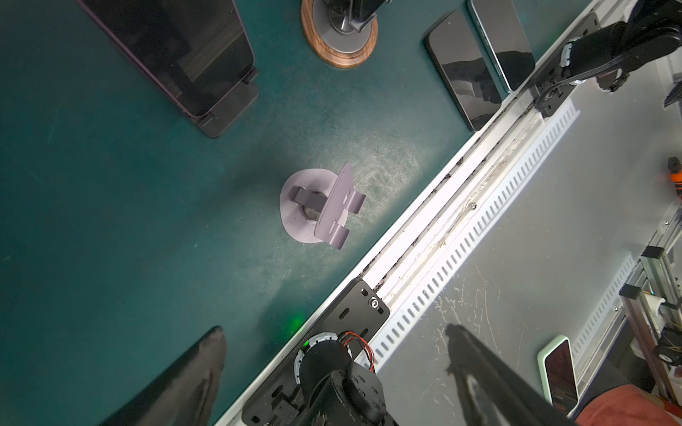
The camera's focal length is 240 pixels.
Vertically, in the tool's frame, how far is it from the tool tip's line to the wood-based stand near x=339, y=36? Don't use digits.
Answer: Thirteen centimetres up.
How far does the TCP still need to travel forward to reach the level of the wood-based stand near x=339, y=36? Don't use digits.
Answer: Twenty-six centimetres.
